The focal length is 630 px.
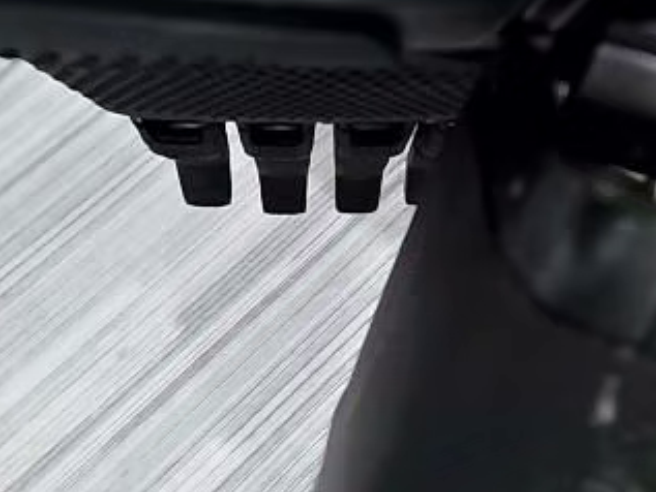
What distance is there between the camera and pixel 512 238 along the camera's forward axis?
0.166ft

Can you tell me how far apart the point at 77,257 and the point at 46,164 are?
13.6cm

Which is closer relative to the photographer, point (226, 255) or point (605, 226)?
point (605, 226)

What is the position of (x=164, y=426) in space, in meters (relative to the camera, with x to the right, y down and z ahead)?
(-0.166, 0.186, 0.630)

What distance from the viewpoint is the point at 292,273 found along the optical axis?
0.693 meters

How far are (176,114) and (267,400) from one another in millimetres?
573

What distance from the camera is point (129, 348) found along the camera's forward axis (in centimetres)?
66.4

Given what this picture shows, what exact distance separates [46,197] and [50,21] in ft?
2.456

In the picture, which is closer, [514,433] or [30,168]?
[514,433]

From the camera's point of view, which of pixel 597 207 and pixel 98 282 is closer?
pixel 597 207

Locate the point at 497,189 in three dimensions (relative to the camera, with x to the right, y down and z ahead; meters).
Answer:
(0.014, -0.005, 0.052)

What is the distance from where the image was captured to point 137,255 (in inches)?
27.90

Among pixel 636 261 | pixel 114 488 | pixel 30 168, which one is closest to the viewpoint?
pixel 636 261

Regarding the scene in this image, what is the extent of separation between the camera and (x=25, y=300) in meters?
0.690

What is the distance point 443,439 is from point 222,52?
0.044m

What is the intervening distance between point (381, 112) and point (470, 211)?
0.116 ft

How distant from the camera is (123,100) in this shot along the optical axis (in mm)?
86

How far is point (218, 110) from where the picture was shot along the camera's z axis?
0.292 ft

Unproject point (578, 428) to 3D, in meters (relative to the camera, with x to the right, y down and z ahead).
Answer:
(0.022, 0.016, 0.054)

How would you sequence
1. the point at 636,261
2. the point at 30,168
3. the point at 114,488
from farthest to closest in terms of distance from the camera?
the point at 30,168 > the point at 114,488 > the point at 636,261

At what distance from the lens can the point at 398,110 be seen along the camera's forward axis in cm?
8.4

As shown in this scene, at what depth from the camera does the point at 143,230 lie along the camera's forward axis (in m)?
0.722

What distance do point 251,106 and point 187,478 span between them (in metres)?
0.594
